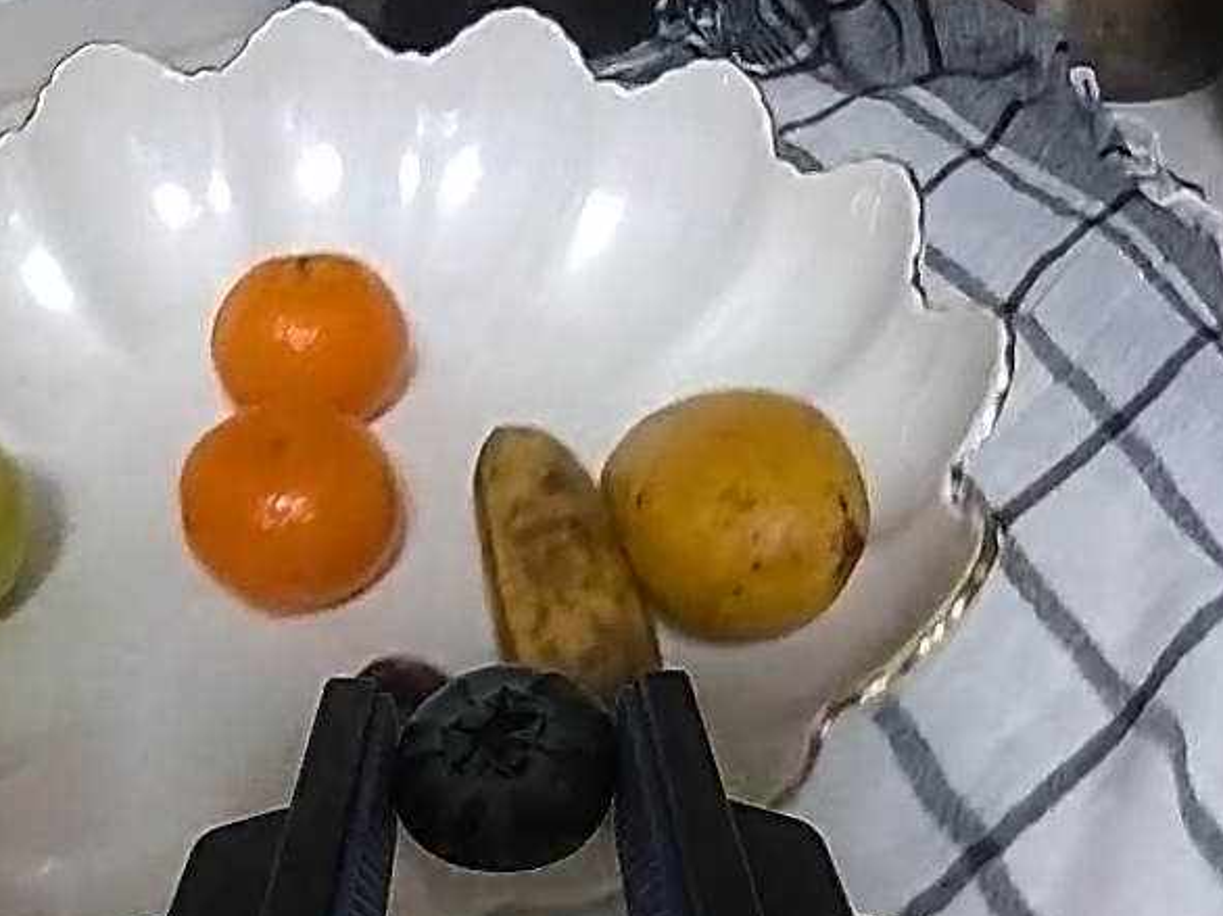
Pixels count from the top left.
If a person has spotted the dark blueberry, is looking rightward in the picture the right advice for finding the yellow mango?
yes
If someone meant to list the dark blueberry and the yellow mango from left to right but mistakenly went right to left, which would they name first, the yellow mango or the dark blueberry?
the yellow mango
